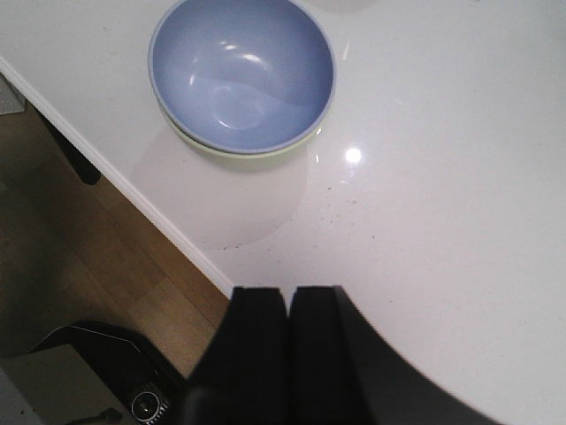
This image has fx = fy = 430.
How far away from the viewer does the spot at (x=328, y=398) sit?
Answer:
7.6 centimeters or so.
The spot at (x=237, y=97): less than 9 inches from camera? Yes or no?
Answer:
no
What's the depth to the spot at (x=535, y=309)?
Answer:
I'd say 32.7 centimeters.
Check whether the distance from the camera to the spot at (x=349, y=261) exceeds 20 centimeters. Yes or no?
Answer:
yes
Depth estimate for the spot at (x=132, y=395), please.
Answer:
Depth: 86.2 centimeters.
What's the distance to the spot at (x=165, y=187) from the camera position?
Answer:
I'd say 35.2 centimeters.
